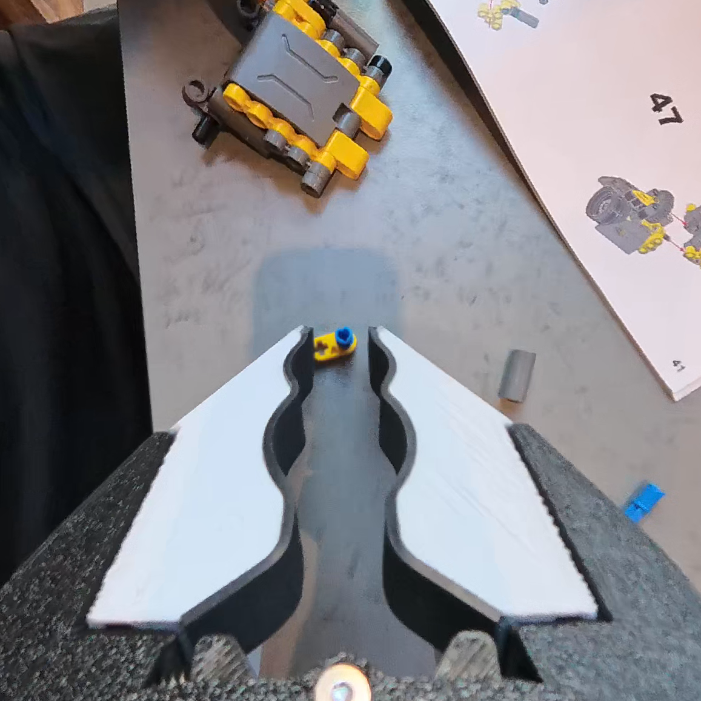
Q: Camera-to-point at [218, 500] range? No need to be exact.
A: Approximately 8 cm.
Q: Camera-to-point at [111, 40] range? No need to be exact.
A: Approximately 27 cm.
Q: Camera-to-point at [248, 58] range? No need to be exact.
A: Approximately 15 cm.
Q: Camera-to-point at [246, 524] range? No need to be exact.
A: Approximately 7 cm.
